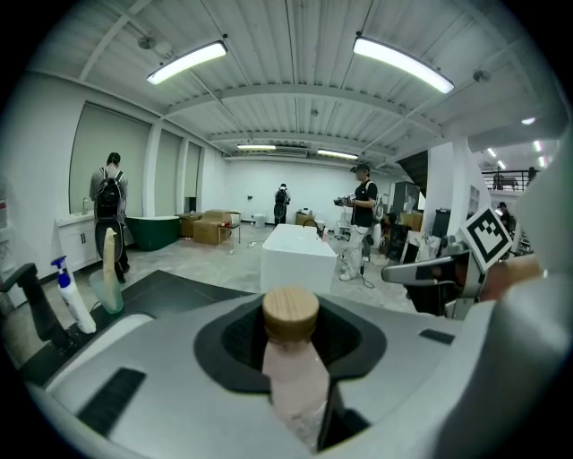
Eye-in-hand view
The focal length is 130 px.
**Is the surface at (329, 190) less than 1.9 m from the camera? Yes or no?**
no

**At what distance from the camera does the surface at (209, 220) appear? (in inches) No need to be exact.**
104

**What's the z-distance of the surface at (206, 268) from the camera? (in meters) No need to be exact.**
1.69

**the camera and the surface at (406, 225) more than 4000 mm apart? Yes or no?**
no

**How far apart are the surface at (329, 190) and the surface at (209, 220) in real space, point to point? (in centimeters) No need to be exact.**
382

